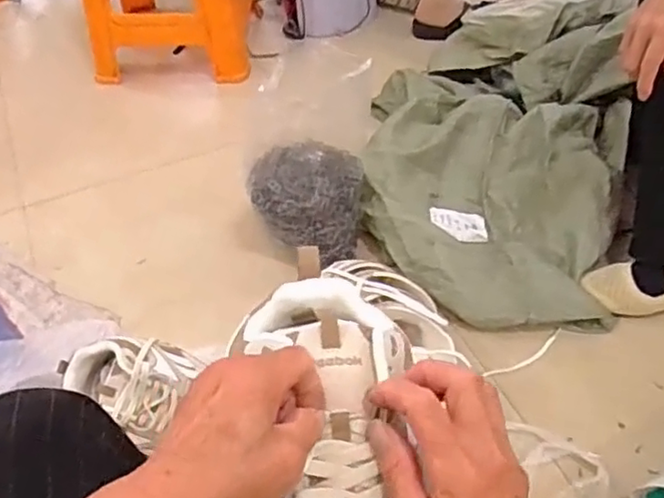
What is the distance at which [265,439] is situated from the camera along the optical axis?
0.969 ft

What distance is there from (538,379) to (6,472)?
0.79m

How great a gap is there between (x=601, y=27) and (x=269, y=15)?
90.6cm

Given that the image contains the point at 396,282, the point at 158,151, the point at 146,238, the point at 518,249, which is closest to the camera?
the point at 396,282

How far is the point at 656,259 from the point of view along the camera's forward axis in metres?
1.03

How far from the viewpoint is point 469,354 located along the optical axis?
987mm

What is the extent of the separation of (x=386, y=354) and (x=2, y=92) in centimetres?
147.7

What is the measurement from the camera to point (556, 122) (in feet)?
3.88

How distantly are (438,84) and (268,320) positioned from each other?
101.3 centimetres

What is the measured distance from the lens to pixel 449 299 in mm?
1018

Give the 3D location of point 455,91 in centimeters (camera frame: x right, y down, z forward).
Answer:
(25.5, -32.6, 132.5)

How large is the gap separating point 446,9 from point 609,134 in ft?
1.92

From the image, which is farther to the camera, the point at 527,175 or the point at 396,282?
the point at 527,175

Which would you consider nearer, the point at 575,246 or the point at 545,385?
the point at 545,385

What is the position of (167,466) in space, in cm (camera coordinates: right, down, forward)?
(-7.3, 9.7, 27.8)

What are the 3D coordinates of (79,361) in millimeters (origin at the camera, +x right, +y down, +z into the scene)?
(-323, 145, 797)

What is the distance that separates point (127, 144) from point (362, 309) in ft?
3.35

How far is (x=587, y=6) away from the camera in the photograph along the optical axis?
4.294 ft

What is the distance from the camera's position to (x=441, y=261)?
103.0cm

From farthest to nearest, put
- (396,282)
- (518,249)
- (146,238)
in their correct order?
(146,238) → (518,249) → (396,282)

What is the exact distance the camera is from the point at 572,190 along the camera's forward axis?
1133mm

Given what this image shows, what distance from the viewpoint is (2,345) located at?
99.2 centimetres

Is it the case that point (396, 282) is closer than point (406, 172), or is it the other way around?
point (396, 282)
